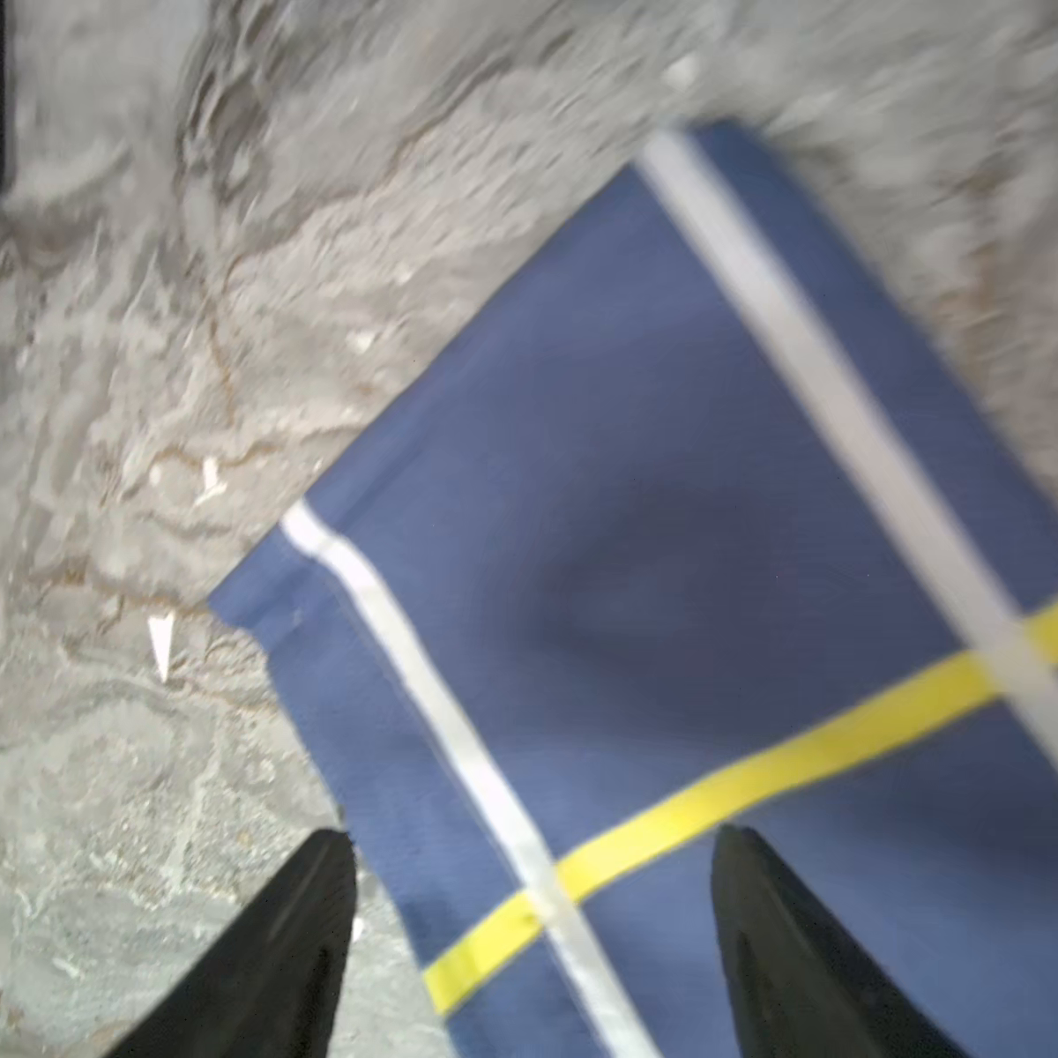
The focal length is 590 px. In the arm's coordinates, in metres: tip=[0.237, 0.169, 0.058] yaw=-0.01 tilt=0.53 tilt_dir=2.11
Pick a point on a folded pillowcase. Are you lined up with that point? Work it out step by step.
Folded pillowcase: pixel (733, 549)
Where the gripper would land: (611, 748)
Error right in the image ≈ 0.028 m
Error up in the image ≈ 0.045 m
Image right, in the arm's axes = (cos(yaw), sin(yaw)) = (cos(-0.01), sin(-0.01)) = (1.000, -0.010)
Image up, in the arm's axes = (-sin(yaw), cos(yaw)) = (0.010, 1.000)
Move = error right × image right + error up × image up = 0.028 × (1.000, -0.010) + 0.045 × (0.010, 1.000) = (0.028, 0.045) m
Target = tip + move = (0.237, 0.169) + (0.028, 0.045) = (0.265, 0.214) m
Distance to move = √(0.028² + 0.045²) = 0.053 m
Lined up (within 0.02 m)? 0.053 ≥ 0.02, so no
